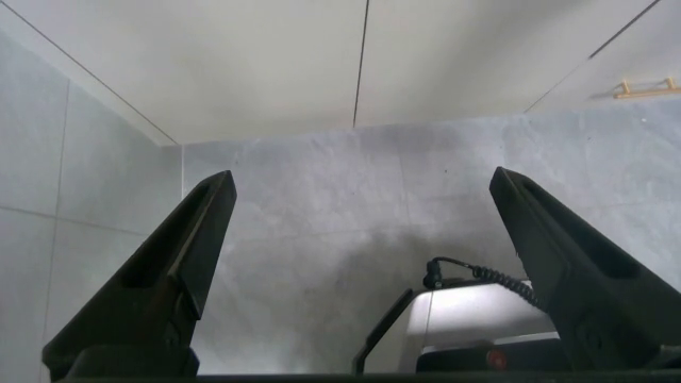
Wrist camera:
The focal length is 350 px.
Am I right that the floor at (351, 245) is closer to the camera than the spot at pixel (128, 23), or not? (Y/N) N.
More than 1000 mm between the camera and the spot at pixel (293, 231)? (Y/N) N.
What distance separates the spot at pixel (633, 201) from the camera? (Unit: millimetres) 900 mm.
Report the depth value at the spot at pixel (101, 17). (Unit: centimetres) 41.6 cm.
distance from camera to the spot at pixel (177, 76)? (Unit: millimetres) 543 mm.
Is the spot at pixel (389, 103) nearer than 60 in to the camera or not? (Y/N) Y.
